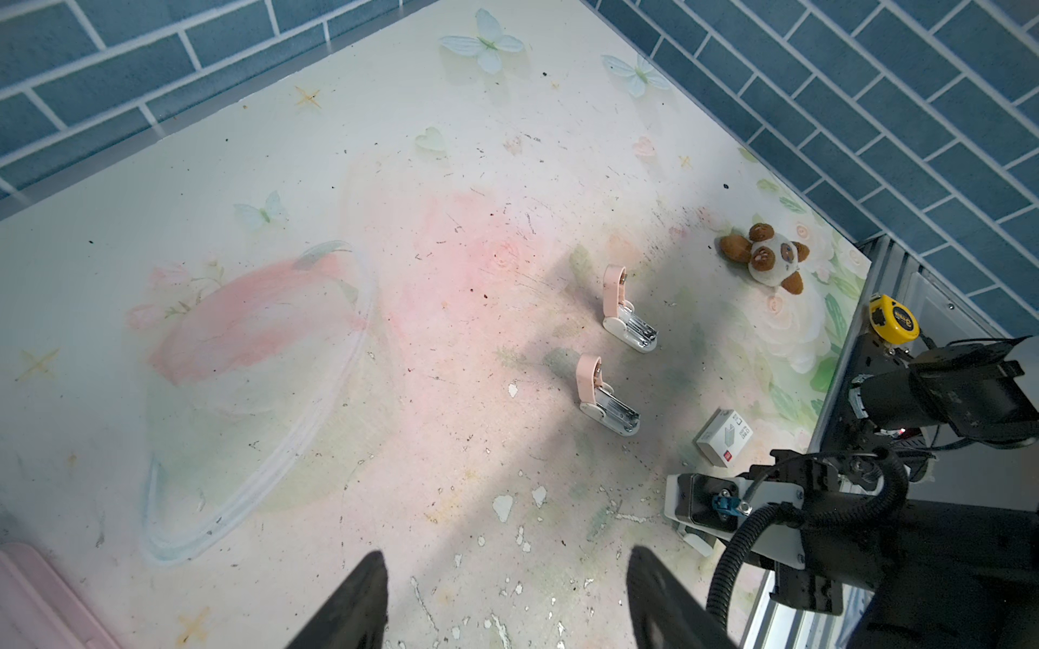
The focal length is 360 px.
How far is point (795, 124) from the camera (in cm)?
56.9
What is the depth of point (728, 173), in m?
0.54
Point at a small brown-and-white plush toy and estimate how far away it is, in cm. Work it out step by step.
Pixel: (770, 253)
Edges: (754, 278), (779, 234)
Span in the image = sqrt((779 - 754)^2 + (278 - 234)^2) = 51 px
Physical span: about 6.3 cm
Distance = focal length * physical span / span in the image = 360 * 6.3 / 51 = 44.5 cm
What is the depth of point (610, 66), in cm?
54.6
